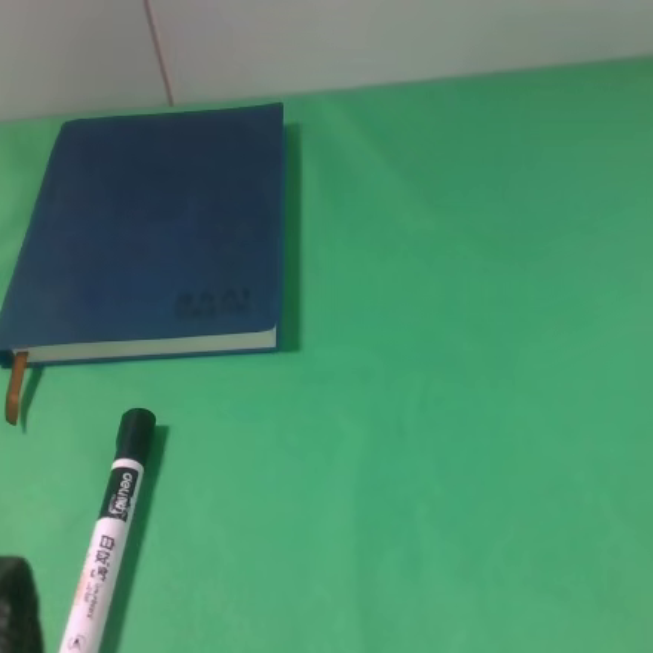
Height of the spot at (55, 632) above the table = 0 cm
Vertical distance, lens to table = 36 cm
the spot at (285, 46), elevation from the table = 3 cm
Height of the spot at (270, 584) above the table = 0 cm
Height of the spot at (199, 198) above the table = 2 cm
